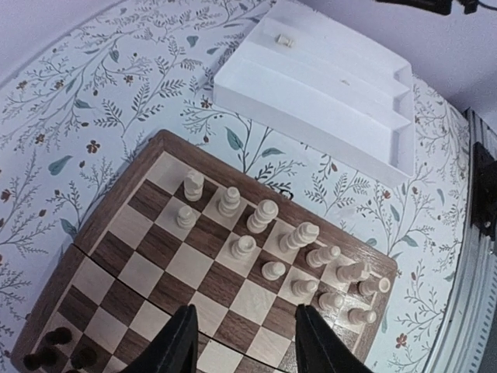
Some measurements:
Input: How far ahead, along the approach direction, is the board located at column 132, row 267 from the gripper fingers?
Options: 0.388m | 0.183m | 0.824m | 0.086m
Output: 0.086m
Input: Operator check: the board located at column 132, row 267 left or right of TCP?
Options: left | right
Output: left
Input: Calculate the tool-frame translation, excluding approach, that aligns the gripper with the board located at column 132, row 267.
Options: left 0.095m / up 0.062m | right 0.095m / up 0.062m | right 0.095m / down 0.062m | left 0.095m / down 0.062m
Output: left 0.095m / down 0.062m
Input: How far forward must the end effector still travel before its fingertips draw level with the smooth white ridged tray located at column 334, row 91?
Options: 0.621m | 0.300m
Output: 0.300m
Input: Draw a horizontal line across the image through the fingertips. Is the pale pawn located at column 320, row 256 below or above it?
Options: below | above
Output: above
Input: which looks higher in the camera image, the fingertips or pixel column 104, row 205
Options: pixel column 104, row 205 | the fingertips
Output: pixel column 104, row 205
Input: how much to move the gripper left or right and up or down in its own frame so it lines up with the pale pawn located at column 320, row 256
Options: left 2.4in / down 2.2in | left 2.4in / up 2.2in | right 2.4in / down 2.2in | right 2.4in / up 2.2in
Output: right 2.4in / down 2.2in
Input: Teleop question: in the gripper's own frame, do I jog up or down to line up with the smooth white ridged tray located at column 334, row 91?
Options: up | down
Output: up
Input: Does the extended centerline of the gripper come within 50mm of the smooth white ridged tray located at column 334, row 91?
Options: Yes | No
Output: No
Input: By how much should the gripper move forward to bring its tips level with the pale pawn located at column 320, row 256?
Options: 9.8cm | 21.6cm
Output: 9.8cm
